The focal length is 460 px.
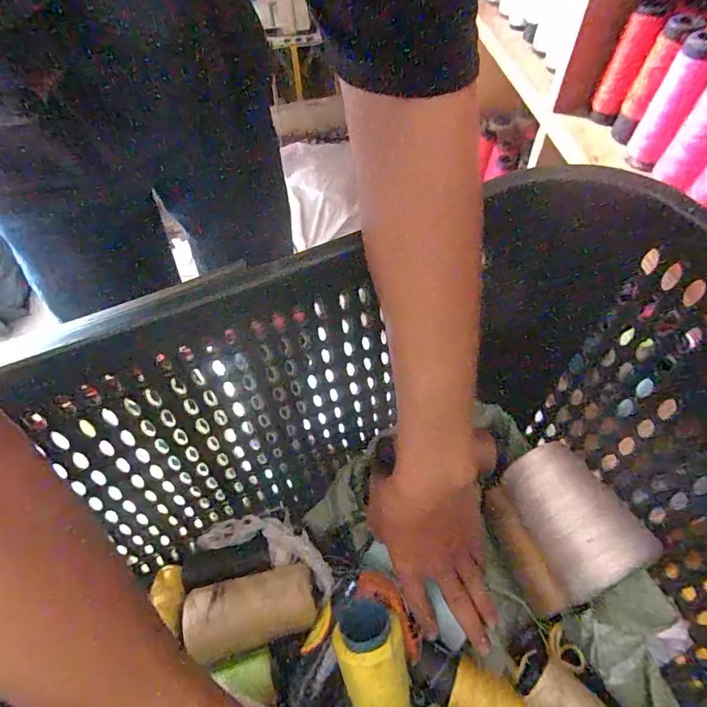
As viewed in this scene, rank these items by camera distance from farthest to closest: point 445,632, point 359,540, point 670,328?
point 359,540
point 445,632
point 670,328

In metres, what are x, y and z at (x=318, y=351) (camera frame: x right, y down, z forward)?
(-0.030, -0.002, 0.371)

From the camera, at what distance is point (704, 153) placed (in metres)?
0.395

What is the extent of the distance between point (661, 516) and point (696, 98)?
35.0 cm

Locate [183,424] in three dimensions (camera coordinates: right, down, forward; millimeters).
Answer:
(-137, 56, 365)

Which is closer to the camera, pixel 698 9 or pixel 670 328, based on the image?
pixel 670 328

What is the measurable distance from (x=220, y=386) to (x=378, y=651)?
9.00 inches

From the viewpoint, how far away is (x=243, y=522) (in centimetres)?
47.6

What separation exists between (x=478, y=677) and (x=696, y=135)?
489 mm

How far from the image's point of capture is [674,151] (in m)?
0.431

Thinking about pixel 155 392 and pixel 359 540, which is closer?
pixel 155 392

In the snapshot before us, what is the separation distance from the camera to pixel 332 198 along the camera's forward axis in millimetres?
1061

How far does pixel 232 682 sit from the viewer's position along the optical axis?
391 mm

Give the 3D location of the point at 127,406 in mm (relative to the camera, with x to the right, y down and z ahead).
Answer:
(-163, 38, 324)

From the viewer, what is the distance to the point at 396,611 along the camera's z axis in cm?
37.9

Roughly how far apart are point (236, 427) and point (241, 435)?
0.041 feet

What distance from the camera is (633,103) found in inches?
18.20

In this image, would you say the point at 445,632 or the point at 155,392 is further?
the point at 445,632

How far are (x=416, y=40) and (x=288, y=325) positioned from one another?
0.636 ft

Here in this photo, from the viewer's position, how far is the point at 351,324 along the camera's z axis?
0.358m

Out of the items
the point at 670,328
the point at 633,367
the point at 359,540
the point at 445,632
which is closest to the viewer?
the point at 670,328

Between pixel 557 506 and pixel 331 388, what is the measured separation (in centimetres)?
20.6

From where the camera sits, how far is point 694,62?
15.41 inches
